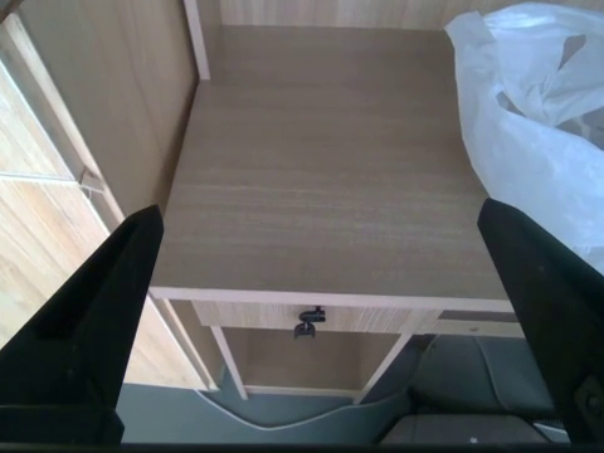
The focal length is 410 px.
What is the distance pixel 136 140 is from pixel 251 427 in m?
0.79

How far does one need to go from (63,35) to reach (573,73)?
51.7cm

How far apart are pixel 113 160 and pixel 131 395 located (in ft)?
2.69

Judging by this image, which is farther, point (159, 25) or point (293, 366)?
point (293, 366)

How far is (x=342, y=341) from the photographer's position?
99.0cm

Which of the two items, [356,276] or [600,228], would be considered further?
[356,276]

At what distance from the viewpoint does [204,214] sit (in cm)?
45.9

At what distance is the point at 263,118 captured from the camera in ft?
1.81

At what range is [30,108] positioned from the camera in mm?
275

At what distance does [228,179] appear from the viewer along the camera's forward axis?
0.49 metres

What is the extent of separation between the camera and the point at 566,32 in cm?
45.4

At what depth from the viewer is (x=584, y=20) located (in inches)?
16.93

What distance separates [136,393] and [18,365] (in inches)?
42.03

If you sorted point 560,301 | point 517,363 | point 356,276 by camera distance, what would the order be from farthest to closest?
point 517,363
point 356,276
point 560,301

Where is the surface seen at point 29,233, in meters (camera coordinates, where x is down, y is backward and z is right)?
(0.007, -0.413, -0.280)

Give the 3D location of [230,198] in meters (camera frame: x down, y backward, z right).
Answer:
(-0.031, -0.474, -0.081)

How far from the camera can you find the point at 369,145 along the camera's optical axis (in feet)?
1.75

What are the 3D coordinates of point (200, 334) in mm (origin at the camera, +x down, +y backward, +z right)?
(200, -757, -187)

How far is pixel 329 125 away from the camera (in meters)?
0.55

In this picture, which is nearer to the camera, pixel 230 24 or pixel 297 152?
pixel 297 152

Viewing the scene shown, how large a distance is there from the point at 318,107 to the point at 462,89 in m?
0.22

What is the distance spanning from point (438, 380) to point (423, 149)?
74.0 centimetres

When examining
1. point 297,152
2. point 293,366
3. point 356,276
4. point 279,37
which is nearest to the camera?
point 356,276
